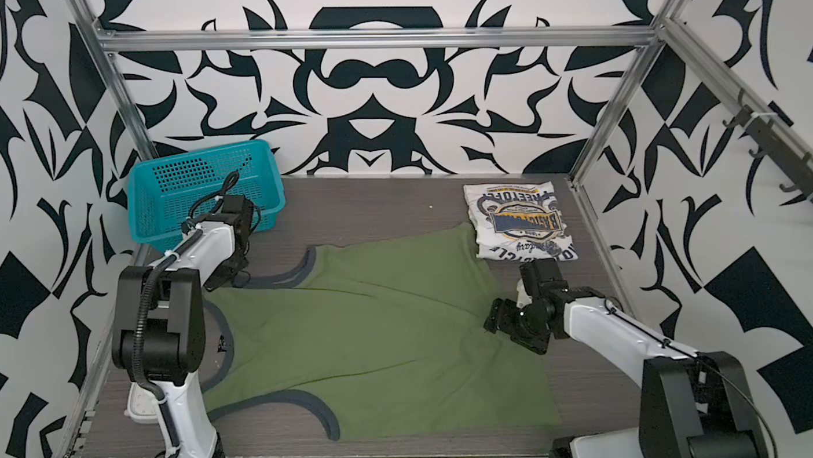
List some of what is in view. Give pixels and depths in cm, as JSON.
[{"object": "horizontal aluminium frame bar", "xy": [445, 38], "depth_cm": 95.3}]
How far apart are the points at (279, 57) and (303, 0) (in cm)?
14.9
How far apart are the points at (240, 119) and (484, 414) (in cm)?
88.3
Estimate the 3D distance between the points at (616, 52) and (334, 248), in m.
0.796
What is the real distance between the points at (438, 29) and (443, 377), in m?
0.720
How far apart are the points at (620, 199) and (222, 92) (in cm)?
101.8
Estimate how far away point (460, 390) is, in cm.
85.4
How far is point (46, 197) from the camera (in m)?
0.817
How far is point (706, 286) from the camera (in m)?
0.829
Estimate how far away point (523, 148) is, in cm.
120.9
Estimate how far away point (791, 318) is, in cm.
65.3
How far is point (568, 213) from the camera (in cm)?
119.9
